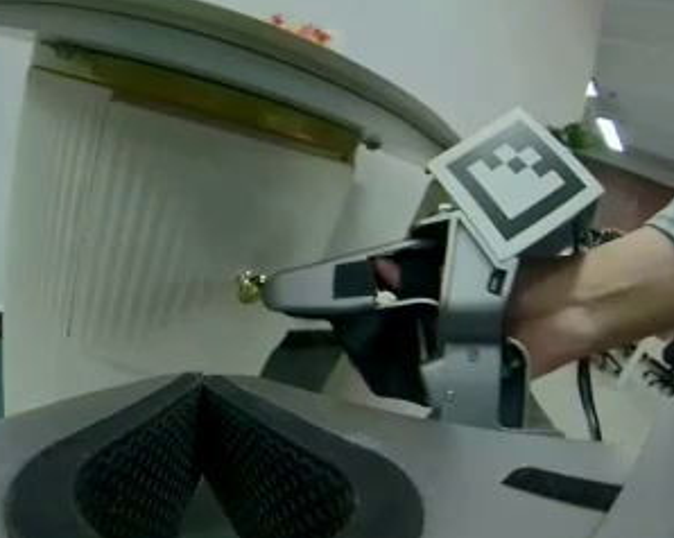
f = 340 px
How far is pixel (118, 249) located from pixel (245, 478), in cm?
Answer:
20.9 centimetres
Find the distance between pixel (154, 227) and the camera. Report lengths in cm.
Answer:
22.4 centimetres
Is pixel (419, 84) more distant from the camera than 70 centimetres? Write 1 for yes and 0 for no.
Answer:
1
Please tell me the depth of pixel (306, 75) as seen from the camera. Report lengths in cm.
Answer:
15.3 centimetres
